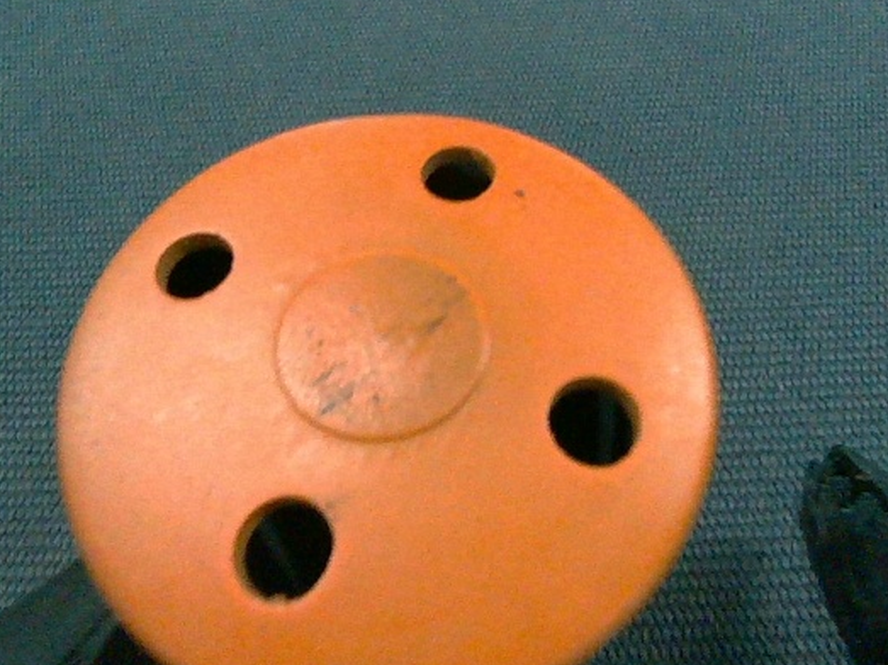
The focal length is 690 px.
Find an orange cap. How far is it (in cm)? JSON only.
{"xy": [387, 401], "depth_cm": 6.1}
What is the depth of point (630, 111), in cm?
17.5
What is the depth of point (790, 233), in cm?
14.8
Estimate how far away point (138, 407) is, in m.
0.06
